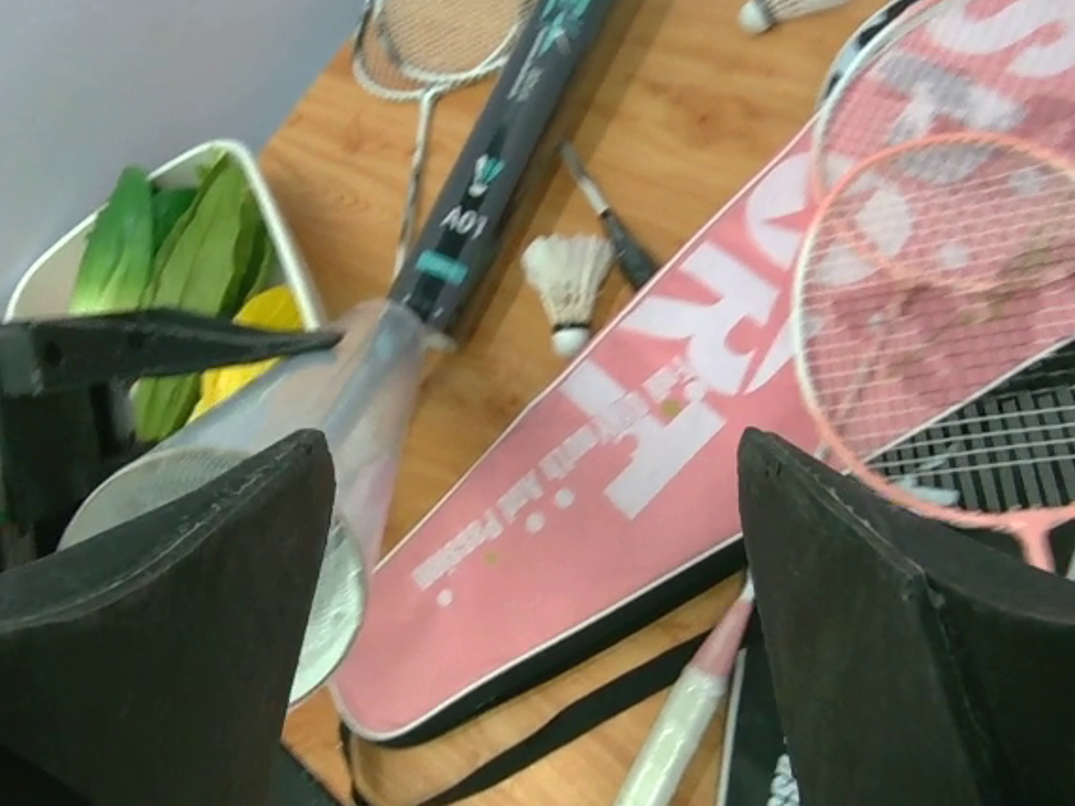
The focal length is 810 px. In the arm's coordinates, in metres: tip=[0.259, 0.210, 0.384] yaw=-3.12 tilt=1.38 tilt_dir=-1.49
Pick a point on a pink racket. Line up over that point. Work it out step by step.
Pink racket: pixel (993, 318)
Spot straight below the gripper: (746, 670)
Offset right in the image: about 0.163 m
Offset up in the image: about 0.179 m
Image right, in the arm's axes = (cos(yaw), sin(yaw)) = (cos(-3.12), sin(-3.12)) = (-1.000, -0.022)
Image up, in the arm's axes = (-sin(yaw), cos(yaw)) = (0.022, -1.000)
Move = offset right * image right + offset up * image up = 0.163 * (-1.000, -0.022) + 0.179 * (0.022, -1.000) = (-0.159, -0.183) m
Goal = tip + move = (0.259, 0.210) + (-0.159, -0.183) = (0.100, 0.027) m
Distance to move = sqrt((-0.159)^2 + (-0.183)^2) = 0.242 m
Lined up before the move (within 0.02 m)? 0.242 >= 0.02, so no
